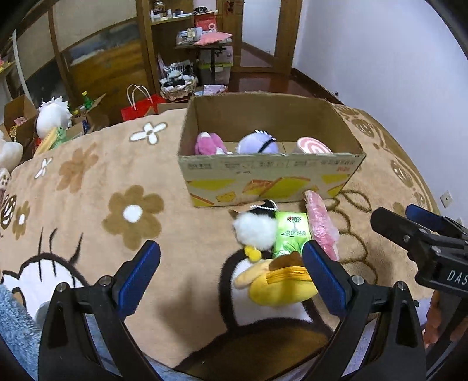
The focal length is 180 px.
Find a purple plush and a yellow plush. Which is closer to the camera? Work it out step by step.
Purple plush: at (257, 143), depth: about 28.1 cm
Yellow plush: at (278, 284), depth: about 15.9 cm
Comparison: 15.9 < 28.1
Closer: yellow plush
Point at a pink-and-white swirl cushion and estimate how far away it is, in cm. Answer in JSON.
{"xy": [315, 146], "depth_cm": 26.9}
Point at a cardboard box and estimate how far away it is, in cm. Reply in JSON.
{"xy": [263, 179], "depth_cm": 22.1}
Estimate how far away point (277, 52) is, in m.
1.561
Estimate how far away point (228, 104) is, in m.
0.276
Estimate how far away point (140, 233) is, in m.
0.244
